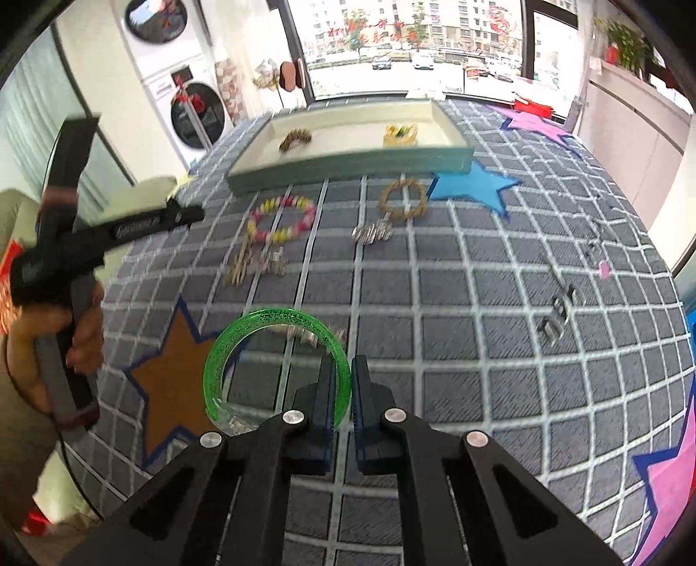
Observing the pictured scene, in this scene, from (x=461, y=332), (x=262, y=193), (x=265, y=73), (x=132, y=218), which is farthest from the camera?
(x=265, y=73)

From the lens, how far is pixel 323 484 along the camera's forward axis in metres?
0.13

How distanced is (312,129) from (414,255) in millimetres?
323

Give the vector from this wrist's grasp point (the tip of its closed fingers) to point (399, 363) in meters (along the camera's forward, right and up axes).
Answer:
(0.031, 0.036, -0.005)

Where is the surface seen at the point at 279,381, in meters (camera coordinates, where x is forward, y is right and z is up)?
(0.167, -0.040, -0.055)

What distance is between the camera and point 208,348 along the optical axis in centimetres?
19.0

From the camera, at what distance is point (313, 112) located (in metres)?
0.38

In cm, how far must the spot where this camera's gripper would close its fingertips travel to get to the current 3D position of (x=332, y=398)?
4.5

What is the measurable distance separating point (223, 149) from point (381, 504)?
0.57 meters

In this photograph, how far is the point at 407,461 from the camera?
5.6cm

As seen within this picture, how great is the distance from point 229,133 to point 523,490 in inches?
26.67

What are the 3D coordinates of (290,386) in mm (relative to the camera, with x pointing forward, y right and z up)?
(164, -32, -58)

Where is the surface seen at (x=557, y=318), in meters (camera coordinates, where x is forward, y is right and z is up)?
(0.151, 0.162, -0.016)

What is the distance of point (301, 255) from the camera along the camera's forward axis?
0.22m

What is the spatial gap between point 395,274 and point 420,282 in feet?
0.07

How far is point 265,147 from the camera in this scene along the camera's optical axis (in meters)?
0.38

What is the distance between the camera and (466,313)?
17.0 cm

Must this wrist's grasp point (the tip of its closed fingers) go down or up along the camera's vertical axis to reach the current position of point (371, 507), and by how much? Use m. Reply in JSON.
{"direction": "down", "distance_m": 0.081}

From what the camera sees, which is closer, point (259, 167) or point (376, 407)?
point (376, 407)

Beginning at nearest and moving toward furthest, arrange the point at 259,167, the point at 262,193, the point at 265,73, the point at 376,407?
the point at 376,407
the point at 259,167
the point at 262,193
the point at 265,73

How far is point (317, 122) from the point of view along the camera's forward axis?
1.275ft

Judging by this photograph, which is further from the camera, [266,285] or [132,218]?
[266,285]

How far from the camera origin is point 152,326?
21.4 centimetres

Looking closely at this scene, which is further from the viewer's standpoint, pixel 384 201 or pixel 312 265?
pixel 384 201

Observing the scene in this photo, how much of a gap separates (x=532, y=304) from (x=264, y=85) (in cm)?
206.3

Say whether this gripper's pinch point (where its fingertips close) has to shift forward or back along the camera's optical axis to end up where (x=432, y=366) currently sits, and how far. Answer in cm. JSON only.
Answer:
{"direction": "forward", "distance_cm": 2.6}

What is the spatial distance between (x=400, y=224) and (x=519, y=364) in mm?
150
